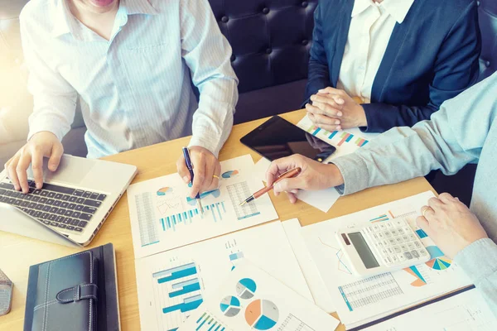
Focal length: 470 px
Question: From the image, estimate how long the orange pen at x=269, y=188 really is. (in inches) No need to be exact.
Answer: ~6 inches

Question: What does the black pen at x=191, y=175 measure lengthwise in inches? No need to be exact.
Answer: ~6 inches

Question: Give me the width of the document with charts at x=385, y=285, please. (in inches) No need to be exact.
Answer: ~11 inches

